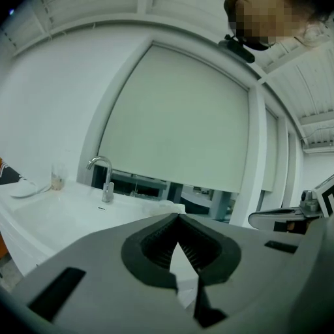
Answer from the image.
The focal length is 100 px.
need distance the surface at column 214, row 212 to the chrome tap at column 107, row 191
(Unit: centimeters)
143.5 cm
Which is at a greater distance from the camera, the chrome tap at column 107, row 191 or the surface at column 179, row 91?
the surface at column 179, row 91
What's the distance to the surface at column 236, row 162 from the camera position in centimeters?
95.8 cm
From this vantage point, how far off is the surface at column 214, row 212 in centimeters?
130.9 cm
From the camera's point of view, is the surface at column 259, row 166 more than 150 cm away?
no
Less than 39 cm between the lens and the surface at column 199, row 125?
no
how far away is the surface at column 263, row 133 from the camera in this shot
(Unit: centimeters)
85.9 cm
Looking at this photo, what's the depth of the surface at column 213, row 95 in centimeters?
88.3 cm
